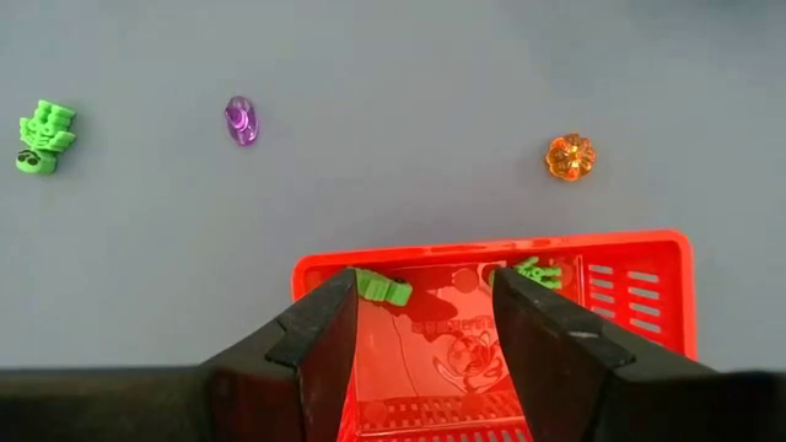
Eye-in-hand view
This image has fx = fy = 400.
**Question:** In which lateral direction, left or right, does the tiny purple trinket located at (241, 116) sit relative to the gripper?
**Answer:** Left

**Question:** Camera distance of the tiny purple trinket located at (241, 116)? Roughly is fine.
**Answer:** 20 centimetres

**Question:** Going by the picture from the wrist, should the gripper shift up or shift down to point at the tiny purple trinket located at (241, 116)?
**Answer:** Up

